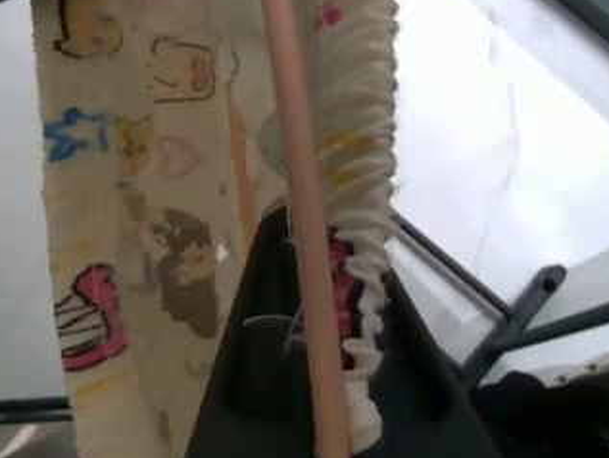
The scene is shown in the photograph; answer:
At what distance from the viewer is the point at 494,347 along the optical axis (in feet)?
3.660

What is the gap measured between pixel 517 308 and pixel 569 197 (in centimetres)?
26.9

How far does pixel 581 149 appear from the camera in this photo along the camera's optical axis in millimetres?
1301

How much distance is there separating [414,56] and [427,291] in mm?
496

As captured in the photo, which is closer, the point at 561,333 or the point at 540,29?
the point at 561,333

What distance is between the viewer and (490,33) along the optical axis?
1361 mm

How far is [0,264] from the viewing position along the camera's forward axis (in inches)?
44.57

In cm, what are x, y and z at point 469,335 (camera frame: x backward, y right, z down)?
(-117.3, 30.3, 19.8)

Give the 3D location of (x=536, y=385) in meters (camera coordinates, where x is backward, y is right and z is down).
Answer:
(-0.698, 0.254, 0.172)

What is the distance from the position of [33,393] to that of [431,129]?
0.916m

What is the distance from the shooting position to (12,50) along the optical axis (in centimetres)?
127.9

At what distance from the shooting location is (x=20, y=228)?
3.808ft

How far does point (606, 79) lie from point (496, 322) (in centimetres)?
58.5

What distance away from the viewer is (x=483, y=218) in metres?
1.239

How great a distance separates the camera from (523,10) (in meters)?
1.386

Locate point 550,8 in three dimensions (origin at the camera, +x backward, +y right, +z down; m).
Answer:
(-1.394, 0.529, -0.477)

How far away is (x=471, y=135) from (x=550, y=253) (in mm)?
277

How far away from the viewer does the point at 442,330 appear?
1.171m

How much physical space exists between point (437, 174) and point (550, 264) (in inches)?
10.84
